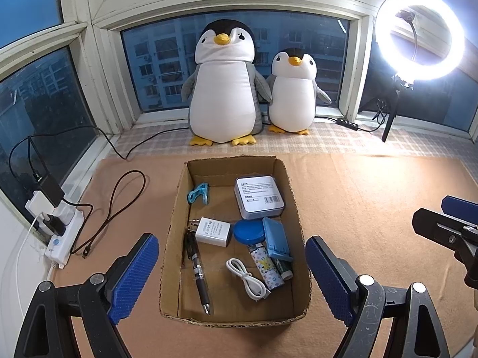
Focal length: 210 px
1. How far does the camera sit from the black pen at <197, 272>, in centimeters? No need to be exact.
The camera is 26 cm from the black pen at <197, 272>.
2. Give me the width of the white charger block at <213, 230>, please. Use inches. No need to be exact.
Maybe 2 in.
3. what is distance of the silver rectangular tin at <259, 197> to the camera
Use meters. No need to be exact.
It's 0.32 m away.
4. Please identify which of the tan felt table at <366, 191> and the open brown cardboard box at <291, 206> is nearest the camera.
The open brown cardboard box is the nearer one.
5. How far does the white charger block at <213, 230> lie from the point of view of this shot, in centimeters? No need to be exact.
Looks like 30 cm.
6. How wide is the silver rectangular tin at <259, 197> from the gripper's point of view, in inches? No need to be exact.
About 3 in, judging by the image.
